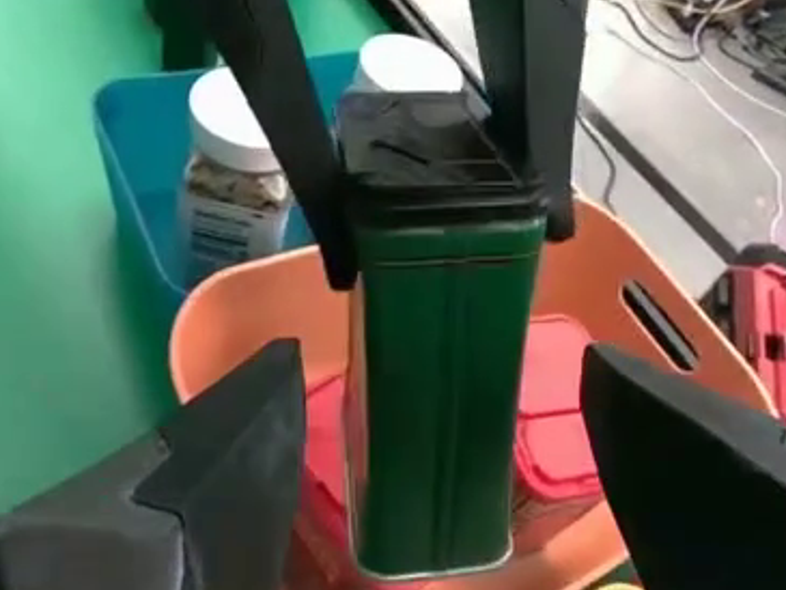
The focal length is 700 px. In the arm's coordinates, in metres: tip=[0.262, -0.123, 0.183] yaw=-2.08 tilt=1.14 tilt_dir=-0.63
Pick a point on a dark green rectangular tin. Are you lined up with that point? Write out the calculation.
Dark green rectangular tin: at (427, 364)
Going straight down, the gripper lands at: (433, 402)
Error right in the picture ~ -0.002 m
Error up in the picture ~ 0.003 m
Picture right, in the arm's axes = (cos(yaw), sin(yaw)) = (cos(-2.08), sin(-2.08)) = (-0.487, -0.873)
Picture up, in the arm's axes = (-sin(yaw), cos(yaw)) = (0.873, -0.487)
Move = error right * picture right + error up * picture up = -0.002 * (-0.487, -0.873) + 0.003 * (0.873, -0.487) = (0.004, 0.000) m
New position = tip + move = (0.262, -0.123) + (0.004, 0.000) = (0.266, -0.123) m
Distance to move = sqrt(0.004**2 + 0.000**2) = 0.004 m
Lined up (within 0.02 m)? 0.004 < 0.02, so yes
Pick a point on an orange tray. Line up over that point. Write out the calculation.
Orange tray: at (225, 324)
Going straight down, the gripper lands at: (433, 402)
Error right in the picture ~ -0.039 m
Error up in the picture ~ 0.093 m
Picture right, in the arm's axes = (cos(yaw), sin(yaw)) = (cos(-2.08), sin(-2.08)) = (-0.487, -0.873)
Picture up, in the arm's axes = (-sin(yaw), cos(yaw)) = (0.873, -0.487)
Move = error right * picture right + error up * picture up = -0.039 * (-0.487, -0.873) + 0.093 * (0.873, -0.487) = (0.100, -0.011) m
New position = tip + move = (0.262, -0.123) + (0.100, -0.011) = (0.362, -0.134) m
Distance to move = sqrt(0.100**2 + (-0.011)**2) = 0.101 m
Lined up already (within 0.02 m)? 0.101 >= 0.02, so no
